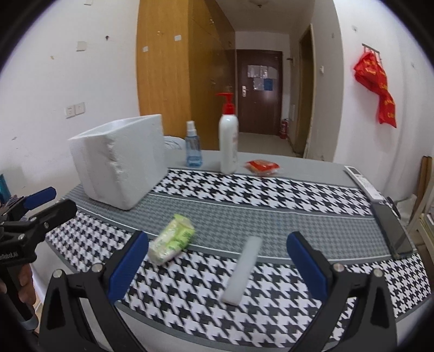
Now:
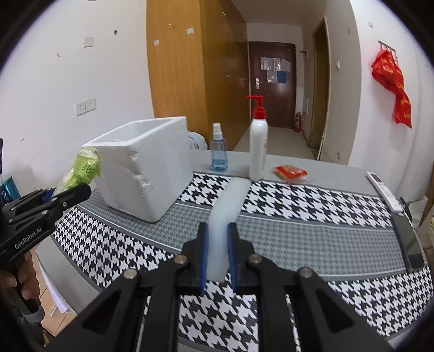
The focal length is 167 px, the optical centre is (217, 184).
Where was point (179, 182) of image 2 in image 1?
[153, 175]
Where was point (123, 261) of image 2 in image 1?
[96, 243]
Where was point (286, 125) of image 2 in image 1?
[273, 132]
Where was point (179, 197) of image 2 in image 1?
[153, 188]
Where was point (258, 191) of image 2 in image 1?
[228, 183]
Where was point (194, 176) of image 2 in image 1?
[169, 171]
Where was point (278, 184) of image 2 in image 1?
[249, 177]
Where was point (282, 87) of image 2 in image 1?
[269, 94]
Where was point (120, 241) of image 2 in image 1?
[96, 226]
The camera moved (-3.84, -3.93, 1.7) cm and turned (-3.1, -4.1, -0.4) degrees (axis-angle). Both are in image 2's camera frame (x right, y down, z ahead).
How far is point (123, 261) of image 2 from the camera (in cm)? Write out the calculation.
Same point in image 1: (96, 243)
Lens distortion: too large to triangulate
Depth by eye ≈ 22.4 cm
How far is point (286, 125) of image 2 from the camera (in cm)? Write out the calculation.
Same point in image 1: (273, 132)
Lens distortion: too large to triangulate
Depth by eye ≈ 341.8 cm
